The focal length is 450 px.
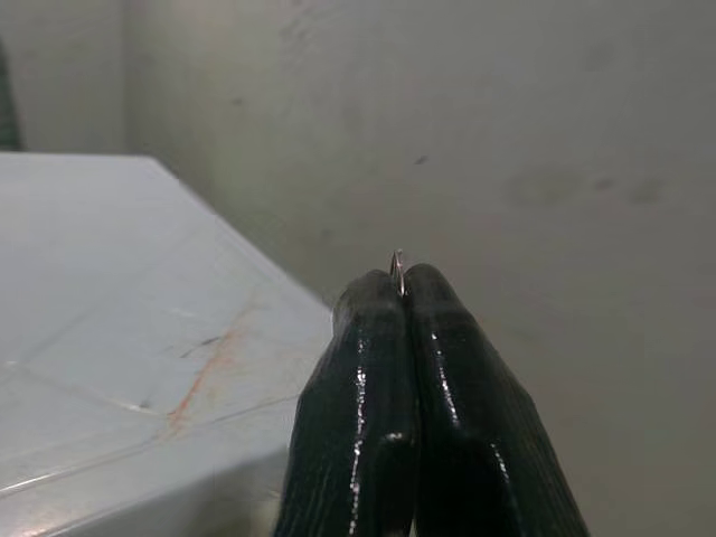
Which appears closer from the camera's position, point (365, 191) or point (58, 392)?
point (58, 392)

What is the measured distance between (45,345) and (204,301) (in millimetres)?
120

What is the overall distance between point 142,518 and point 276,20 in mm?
890

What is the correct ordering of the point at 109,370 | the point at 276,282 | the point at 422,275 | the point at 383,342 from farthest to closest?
1. the point at 276,282
2. the point at 109,370
3. the point at 422,275
4. the point at 383,342

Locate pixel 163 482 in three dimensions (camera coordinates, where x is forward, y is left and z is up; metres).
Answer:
(0.222, 0.095, -0.108)

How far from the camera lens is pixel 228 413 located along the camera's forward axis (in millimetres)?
271

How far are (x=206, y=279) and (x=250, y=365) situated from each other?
0.493ft

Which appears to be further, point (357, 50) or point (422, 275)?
point (357, 50)

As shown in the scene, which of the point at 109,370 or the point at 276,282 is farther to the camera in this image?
the point at 276,282

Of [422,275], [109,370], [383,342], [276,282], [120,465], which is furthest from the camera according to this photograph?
[276,282]

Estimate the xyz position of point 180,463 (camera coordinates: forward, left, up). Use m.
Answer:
(0.234, 0.091, -0.104)

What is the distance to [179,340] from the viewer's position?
1.105ft

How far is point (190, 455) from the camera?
23.9 cm

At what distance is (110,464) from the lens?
0.747 feet

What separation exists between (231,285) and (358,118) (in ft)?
1.514

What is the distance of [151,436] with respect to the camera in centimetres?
24.8

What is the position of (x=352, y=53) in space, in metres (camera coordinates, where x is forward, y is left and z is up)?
(0.782, 0.008, 0.360)

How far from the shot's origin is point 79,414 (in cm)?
25.6

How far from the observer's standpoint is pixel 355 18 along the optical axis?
2.544ft

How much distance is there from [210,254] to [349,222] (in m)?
0.352

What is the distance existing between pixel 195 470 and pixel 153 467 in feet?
0.068

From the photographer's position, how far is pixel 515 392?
0.065 m

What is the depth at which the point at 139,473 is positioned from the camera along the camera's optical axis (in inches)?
8.86
